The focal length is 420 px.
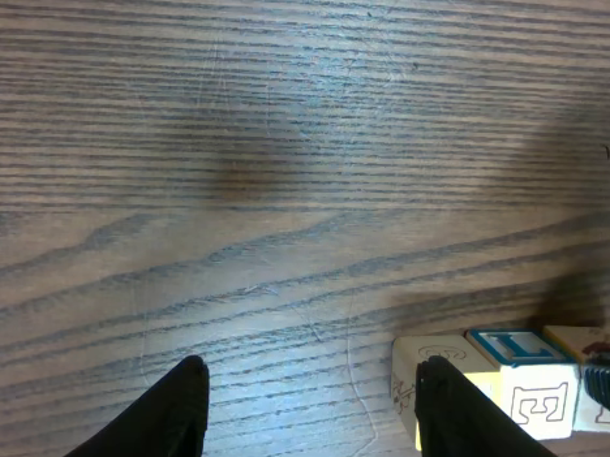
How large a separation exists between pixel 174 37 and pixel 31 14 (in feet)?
0.147

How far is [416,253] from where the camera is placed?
0.541 feet

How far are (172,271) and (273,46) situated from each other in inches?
3.47

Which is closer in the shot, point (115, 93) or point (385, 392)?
point (115, 93)

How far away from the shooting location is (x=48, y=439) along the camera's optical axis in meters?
0.165

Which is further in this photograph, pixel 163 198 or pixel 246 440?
pixel 246 440

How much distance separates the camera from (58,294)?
15.5 cm

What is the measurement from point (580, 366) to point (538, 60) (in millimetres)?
112

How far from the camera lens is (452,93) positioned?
0.154 m

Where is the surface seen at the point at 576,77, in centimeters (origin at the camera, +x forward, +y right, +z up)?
(15.8, 10.3, 5.7)

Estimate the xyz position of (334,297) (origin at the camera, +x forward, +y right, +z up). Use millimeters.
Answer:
(165, 11, -27)

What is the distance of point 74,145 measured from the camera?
0.478 ft

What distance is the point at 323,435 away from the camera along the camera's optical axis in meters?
0.177

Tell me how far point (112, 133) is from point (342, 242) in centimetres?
9.0

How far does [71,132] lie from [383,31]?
11.4cm

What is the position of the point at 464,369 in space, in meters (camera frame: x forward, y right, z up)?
(0.147, 0.056, -0.049)

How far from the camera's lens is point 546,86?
0.157 meters

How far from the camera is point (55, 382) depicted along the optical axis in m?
0.161

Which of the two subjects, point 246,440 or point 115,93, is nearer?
point 115,93

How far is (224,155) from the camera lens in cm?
15.1

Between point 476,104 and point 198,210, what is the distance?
0.109 m
